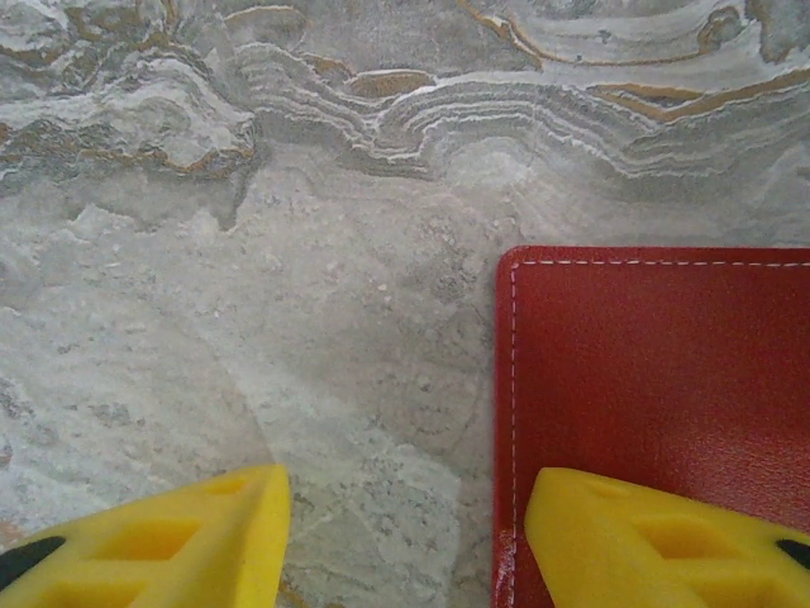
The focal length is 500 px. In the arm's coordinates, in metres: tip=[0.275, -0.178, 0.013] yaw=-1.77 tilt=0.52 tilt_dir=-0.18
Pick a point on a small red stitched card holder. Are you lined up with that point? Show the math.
Small red stitched card holder: pixel (653, 366)
Where the gripper would land: (418, 490)
Gap right in the image ~ 0.044 m
Gap up in the image ~ 0.023 m
Image right, in the arm's axes = (cos(yaw), sin(yaw)) = (cos(-1.77), sin(-1.77)) = (-0.198, -0.980)
Image up, in the arm's axes = (-sin(yaw), cos(yaw)) = (0.980, -0.198)
Move = gap right * image right + gap up * image up = 0.044 * (-0.198, -0.980) + 0.023 * (0.980, -0.198) = (0.014, -0.048) m
New position = tip + move = (0.275, -0.178) + (0.014, -0.048) = (0.289, -0.226) m
Length of the move = sqrt(0.014**2 + (-0.048)**2) = 0.050 m
Lined up (within 0.02 m)? 0.050 >= 0.02, so no
